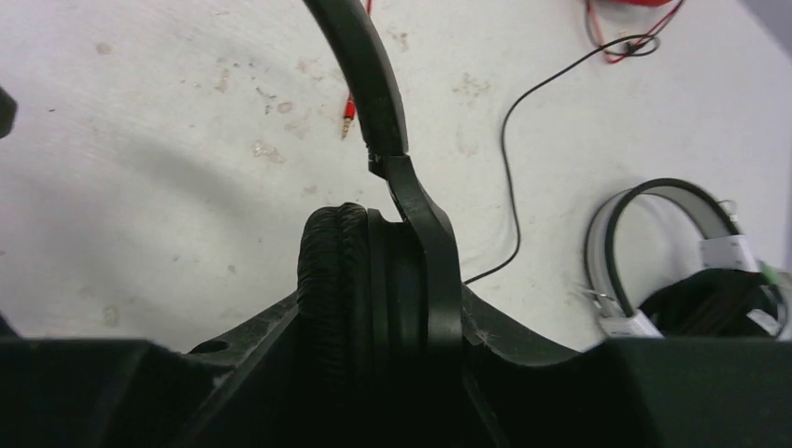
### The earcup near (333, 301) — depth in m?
Approximately 0.091 metres.

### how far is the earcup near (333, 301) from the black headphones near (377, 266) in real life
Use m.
I get 0.012 metres.

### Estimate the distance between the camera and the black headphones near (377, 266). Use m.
I'd estimate 0.092 metres.

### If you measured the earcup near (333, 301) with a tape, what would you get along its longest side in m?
0.051 metres or so.

